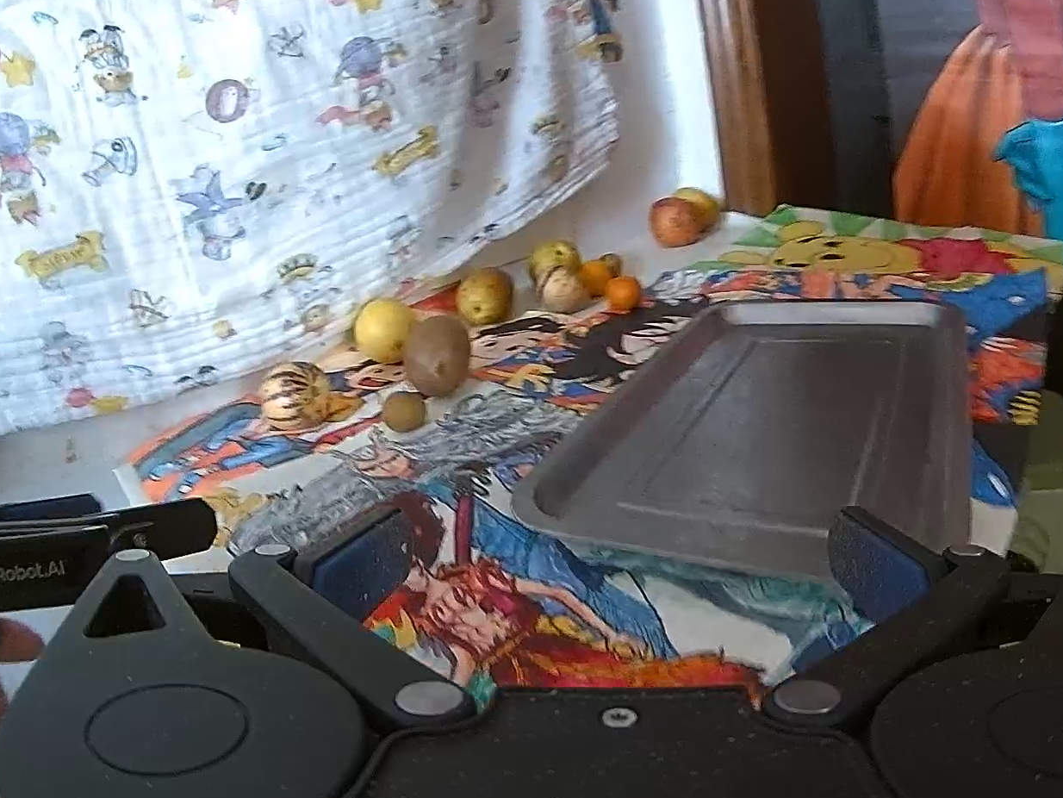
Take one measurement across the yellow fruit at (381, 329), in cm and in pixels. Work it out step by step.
Real span ~ 5.3 cm
Endpoints: (372, 359), (391, 299)
Span in the image = sqrt((391 - 372)**2 + (359 - 299)**2) = 63 px
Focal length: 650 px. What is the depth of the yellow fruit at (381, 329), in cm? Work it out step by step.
Distance from the camera = focal length * real span / span in the image = 650 * 5.3 / 63 = 54.7 cm
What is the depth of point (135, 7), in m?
0.326
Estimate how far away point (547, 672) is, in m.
0.213
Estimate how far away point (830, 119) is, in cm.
92.6
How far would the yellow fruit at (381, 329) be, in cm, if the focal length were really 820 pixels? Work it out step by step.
Distance from the camera = focal length * real span / span in the image = 820 * 5.3 / 63 = 69.0 cm
